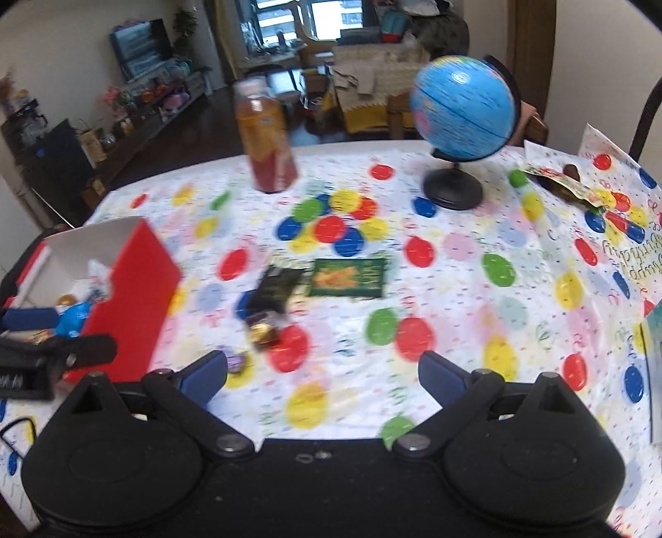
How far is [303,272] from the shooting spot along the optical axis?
1.163ft

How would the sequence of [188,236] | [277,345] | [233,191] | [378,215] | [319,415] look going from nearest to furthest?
1. [319,415]
2. [277,345]
3. [378,215]
4. [188,236]
5. [233,191]

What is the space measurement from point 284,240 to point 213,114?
11.213 ft

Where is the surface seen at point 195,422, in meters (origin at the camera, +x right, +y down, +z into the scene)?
(-0.030, 0.032, 0.061)

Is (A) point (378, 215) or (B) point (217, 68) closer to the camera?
(A) point (378, 215)

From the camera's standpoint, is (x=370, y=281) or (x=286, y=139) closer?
(x=370, y=281)

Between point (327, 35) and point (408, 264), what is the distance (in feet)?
15.968

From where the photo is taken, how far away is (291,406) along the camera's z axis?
0.884 ft

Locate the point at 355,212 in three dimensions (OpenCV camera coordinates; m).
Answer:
(0.042, -0.096, 0.422)

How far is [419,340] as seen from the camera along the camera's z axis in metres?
0.291

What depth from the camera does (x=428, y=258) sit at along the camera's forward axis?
35.2 cm

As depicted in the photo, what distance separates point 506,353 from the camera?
264 millimetres

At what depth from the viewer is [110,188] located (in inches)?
79.17

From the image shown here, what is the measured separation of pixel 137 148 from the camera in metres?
2.414

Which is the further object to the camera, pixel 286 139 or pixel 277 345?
pixel 286 139

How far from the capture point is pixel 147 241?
0.319 meters

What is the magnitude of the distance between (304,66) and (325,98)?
242.9 cm

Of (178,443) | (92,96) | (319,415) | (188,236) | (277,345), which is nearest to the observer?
(178,443)

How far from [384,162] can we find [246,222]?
254 millimetres

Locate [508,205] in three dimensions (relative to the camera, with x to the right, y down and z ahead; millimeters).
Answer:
(272, -114, 389)

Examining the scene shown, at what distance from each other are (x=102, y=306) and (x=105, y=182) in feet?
8.170

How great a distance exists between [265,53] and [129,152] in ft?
6.143

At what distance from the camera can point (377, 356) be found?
28.9 cm
